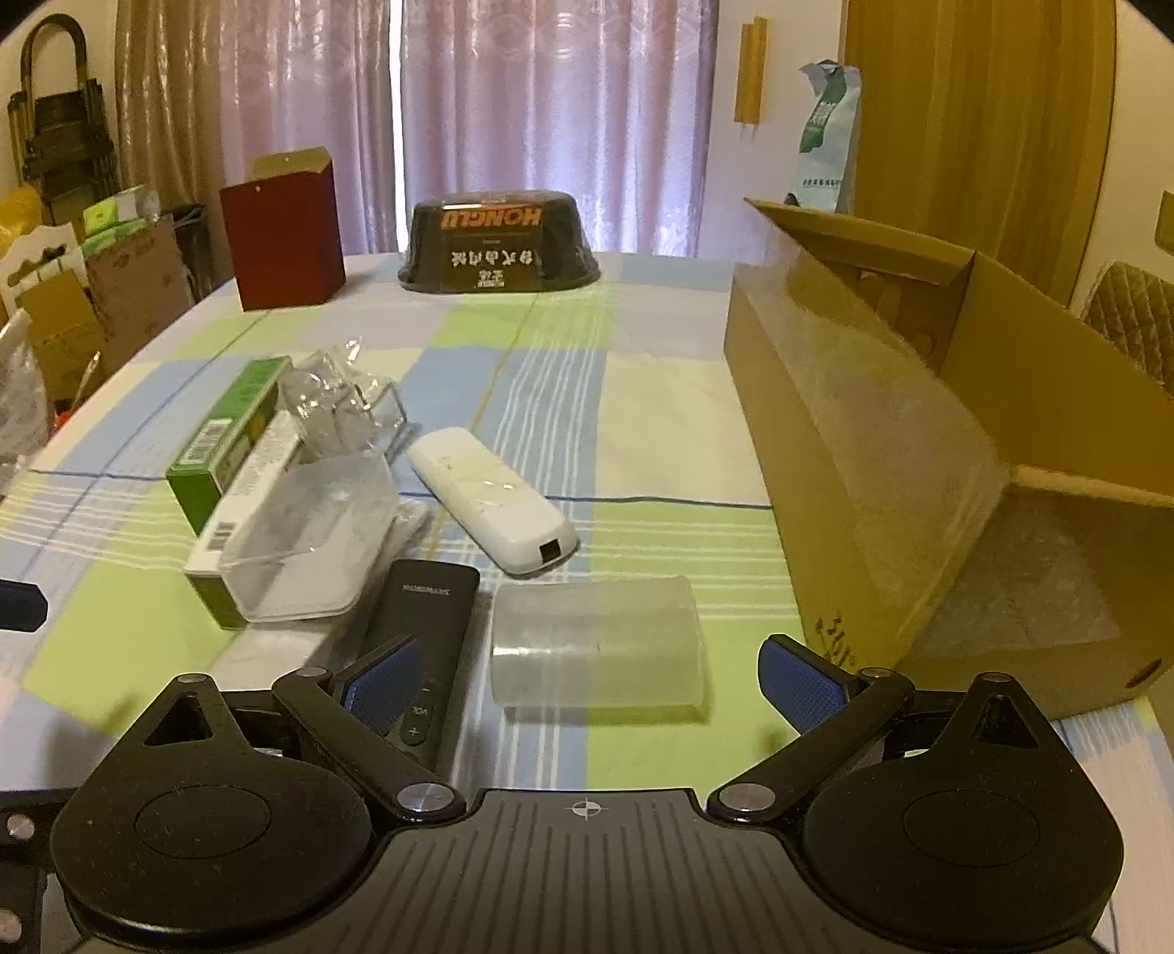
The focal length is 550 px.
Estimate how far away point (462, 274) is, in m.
0.493
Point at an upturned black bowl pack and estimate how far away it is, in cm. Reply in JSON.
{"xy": [500, 243], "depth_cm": 47.9}
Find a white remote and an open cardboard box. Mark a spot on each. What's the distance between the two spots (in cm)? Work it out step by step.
White remote: pixel (492, 507), depth ~ 25.2 cm
Open cardboard box: pixel (881, 456), depth ~ 15.4 cm
Offset in the image plane ~ 13.6 cm
Depth offset = 25.2 - 15.4 = 9.8 cm
Total distance = sqrt(offset in the image plane**2 + depth offset**2) = sqrt(13.6**2 + 9.8**2) = 16.8 cm
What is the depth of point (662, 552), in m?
0.255
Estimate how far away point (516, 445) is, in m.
0.315
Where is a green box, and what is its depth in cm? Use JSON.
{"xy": [228, 441], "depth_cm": 22.7}
